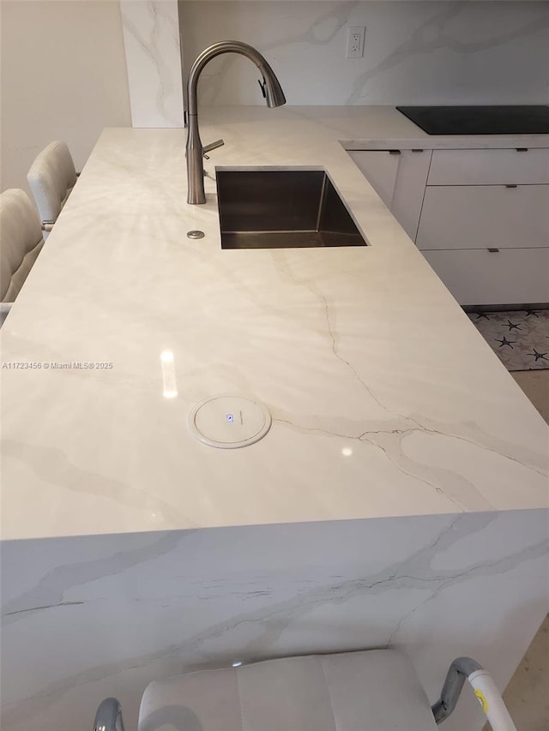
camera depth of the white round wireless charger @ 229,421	50.0 inches
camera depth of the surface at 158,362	53.8 inches
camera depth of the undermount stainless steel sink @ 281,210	84.5 inches
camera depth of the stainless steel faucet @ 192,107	66.4 inches
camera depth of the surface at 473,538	47.9 inches
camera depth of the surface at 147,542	45.5 inches
